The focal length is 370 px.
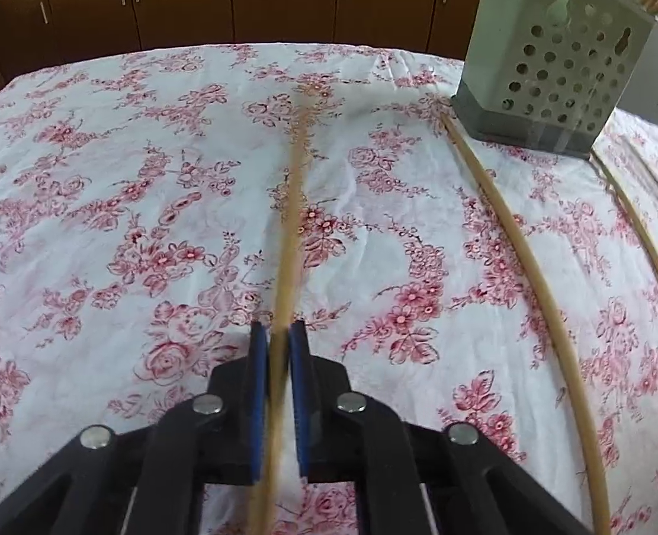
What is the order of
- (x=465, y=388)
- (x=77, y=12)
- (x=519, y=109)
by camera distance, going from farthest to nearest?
(x=77, y=12) > (x=519, y=109) > (x=465, y=388)

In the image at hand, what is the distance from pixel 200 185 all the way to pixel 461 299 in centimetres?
13.3

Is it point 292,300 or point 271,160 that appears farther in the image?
point 271,160

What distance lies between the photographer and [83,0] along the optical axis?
32.68 inches

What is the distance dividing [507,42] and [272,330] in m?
0.203

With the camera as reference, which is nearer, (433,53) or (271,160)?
(271,160)

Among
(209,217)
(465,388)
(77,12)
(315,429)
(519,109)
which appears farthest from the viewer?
(77,12)

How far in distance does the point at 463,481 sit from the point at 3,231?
0.222 meters

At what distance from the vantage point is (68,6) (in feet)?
2.721

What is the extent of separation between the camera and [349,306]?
0.140m

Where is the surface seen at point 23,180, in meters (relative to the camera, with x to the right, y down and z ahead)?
(-0.183, -0.051, 0.159)

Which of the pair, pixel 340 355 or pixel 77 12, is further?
pixel 77 12

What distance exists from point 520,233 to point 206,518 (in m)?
0.184

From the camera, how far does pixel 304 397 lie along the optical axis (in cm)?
8.8

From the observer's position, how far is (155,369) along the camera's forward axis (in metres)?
0.115

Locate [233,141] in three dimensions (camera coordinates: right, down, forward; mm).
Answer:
(-53, -71, 192)

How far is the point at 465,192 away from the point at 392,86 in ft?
0.392

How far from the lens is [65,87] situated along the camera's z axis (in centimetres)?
22.7

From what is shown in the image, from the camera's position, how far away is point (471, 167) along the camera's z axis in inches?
7.91

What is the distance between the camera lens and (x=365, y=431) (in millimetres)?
74

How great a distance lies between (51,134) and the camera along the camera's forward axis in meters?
0.187

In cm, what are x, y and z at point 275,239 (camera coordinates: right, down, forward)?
(-2.3, -1.2, 15.4)

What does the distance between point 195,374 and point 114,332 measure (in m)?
0.037
